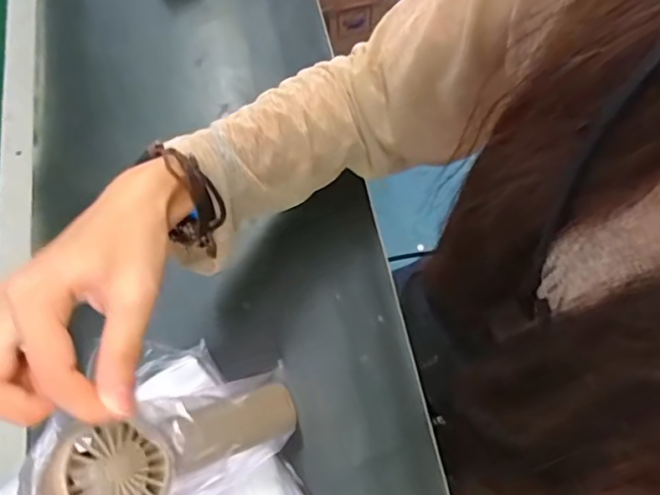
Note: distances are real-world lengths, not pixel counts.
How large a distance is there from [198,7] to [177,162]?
0.38m

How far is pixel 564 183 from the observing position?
0.827 feet

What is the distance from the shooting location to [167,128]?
21.46 inches

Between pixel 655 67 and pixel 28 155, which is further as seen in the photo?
pixel 28 155

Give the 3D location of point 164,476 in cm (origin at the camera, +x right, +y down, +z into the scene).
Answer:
(-8.1, 11.1, 26.4)

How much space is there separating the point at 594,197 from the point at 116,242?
222 millimetres

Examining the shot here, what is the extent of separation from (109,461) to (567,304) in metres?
0.23

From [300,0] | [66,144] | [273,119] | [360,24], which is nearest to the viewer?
[273,119]

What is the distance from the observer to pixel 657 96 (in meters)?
0.20

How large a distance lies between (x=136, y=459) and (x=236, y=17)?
49.8 cm

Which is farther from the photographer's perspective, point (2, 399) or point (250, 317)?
point (250, 317)

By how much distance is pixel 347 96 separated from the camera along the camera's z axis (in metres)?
0.41

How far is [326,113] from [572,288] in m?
0.21

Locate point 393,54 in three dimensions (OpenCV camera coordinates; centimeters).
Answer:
(4.2, -13.2, 38.4)

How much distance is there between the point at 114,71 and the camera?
0.54 m

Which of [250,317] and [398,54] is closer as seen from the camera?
[398,54]

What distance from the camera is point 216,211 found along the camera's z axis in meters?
0.34

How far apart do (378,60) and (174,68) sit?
255mm

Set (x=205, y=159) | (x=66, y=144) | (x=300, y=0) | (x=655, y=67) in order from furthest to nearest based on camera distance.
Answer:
(x=300, y=0) > (x=66, y=144) > (x=205, y=159) > (x=655, y=67)

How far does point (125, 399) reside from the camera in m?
0.25

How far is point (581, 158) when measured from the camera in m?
0.24

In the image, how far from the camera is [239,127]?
35.4 centimetres

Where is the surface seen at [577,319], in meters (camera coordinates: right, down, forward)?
(0.113, 0.033, 0.262)
